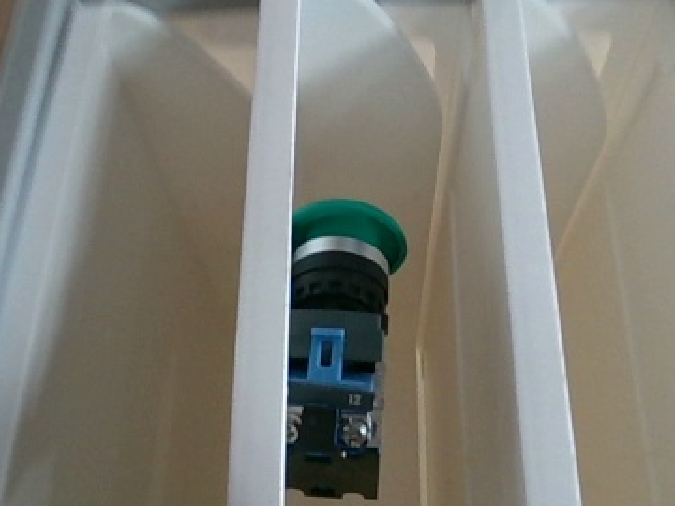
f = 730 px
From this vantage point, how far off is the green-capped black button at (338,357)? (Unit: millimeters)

roughly 186 mm

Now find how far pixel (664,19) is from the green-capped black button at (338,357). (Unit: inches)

roughly 6.4 in

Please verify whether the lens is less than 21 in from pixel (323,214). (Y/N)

Y

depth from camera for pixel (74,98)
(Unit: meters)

roughly 0.220 m

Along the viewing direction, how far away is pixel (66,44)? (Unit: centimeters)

roughly 22.9 cm

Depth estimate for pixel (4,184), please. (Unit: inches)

roughly 7.8 in

